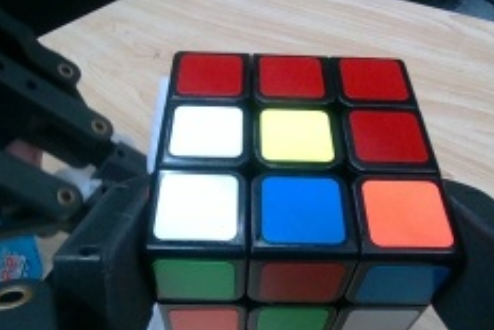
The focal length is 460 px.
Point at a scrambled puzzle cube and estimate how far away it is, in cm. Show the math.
Position in the image: (303, 239)
Opposite edges: (152, 207), (446, 207)
Size in pixels = 446 - 152 = 294 px
Actual size ~ 5.0 cm
Depth = focal length * actual size / size in pixels = 460 * 5.0 / 294 = 7.8 cm
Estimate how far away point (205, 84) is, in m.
0.09
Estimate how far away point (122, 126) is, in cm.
34.3
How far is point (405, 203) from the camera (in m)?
0.08
